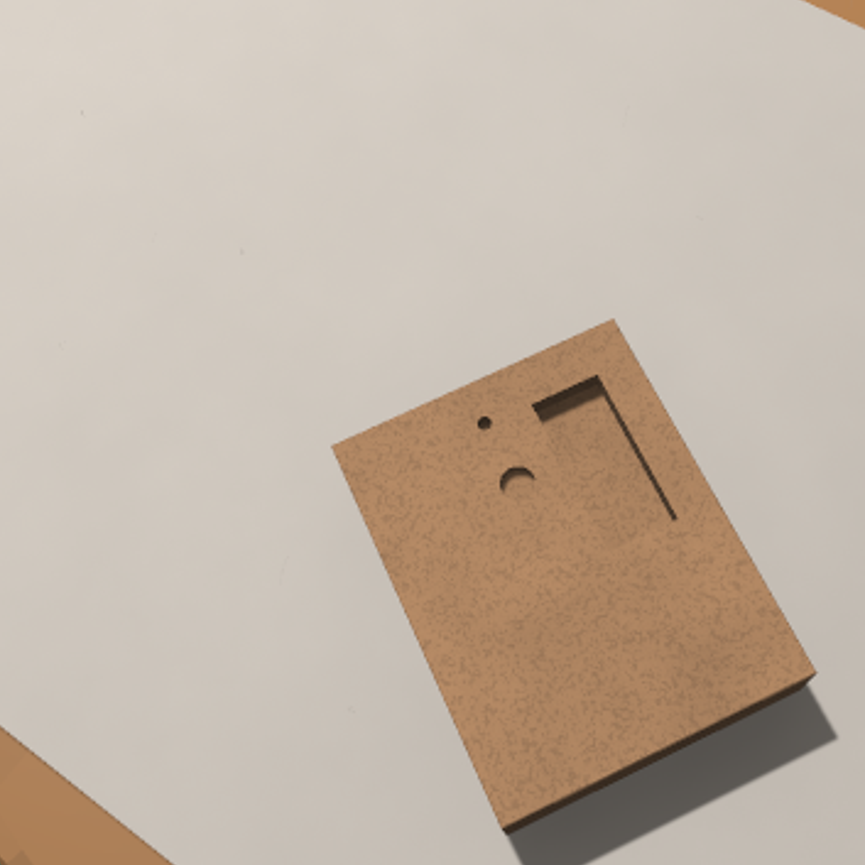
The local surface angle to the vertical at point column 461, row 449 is 90 deg.
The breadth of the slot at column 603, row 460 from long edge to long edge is 2.6 cm.
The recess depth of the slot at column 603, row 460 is 0.9 cm.
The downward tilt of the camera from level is 67 deg.
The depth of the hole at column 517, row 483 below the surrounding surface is 0.4 cm.
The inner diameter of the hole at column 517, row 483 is 1.2 cm.
